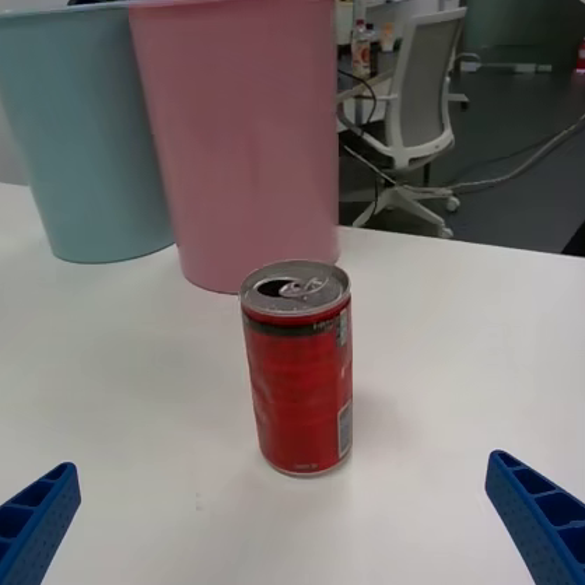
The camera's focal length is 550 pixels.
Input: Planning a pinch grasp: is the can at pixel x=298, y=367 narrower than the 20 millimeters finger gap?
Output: No
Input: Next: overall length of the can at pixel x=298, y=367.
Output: 11.0 centimeters
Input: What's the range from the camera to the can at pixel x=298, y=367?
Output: 25.0 centimeters
